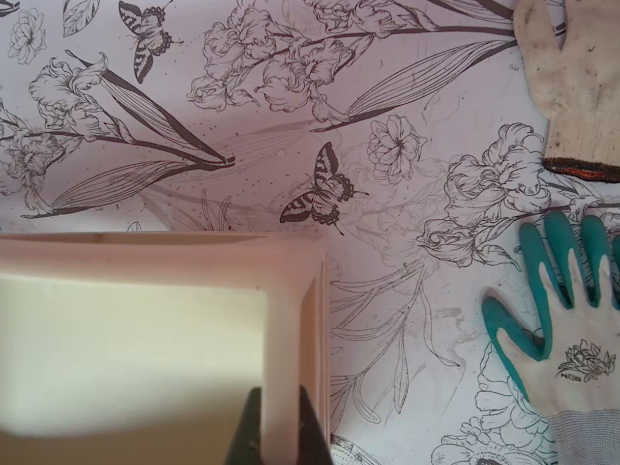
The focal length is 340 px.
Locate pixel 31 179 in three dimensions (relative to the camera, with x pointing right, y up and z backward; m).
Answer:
(-0.339, 0.060, -0.382)

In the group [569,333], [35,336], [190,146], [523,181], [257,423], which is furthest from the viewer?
[190,146]

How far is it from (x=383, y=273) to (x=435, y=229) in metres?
0.064

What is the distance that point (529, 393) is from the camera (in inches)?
13.18

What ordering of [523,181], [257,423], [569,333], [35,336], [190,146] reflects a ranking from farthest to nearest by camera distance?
1. [190,146]
2. [523,181]
3. [569,333]
4. [35,336]
5. [257,423]

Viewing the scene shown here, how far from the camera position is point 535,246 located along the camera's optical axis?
32.5 centimetres

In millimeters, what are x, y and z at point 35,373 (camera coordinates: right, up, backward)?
(-107, -51, -126)

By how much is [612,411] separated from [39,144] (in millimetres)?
634

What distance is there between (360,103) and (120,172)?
0.277 m

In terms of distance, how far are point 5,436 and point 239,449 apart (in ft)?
0.402

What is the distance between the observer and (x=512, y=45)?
13.41 inches

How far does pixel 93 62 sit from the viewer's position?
37.4cm

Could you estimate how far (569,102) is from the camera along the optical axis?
33.0 centimetres

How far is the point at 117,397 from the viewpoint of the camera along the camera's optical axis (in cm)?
12.7

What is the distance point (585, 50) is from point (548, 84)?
41 millimetres

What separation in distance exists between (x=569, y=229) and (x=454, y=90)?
0.502ft

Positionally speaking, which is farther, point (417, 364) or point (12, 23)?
point (12, 23)

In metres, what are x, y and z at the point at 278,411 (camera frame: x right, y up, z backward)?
(-0.007, -0.036, -0.075)

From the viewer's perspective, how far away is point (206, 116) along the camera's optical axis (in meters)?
0.364

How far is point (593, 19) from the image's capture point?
0.329 meters

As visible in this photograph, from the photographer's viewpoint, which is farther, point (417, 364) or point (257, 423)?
point (417, 364)

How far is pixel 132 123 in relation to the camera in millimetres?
371

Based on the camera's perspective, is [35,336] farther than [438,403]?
No
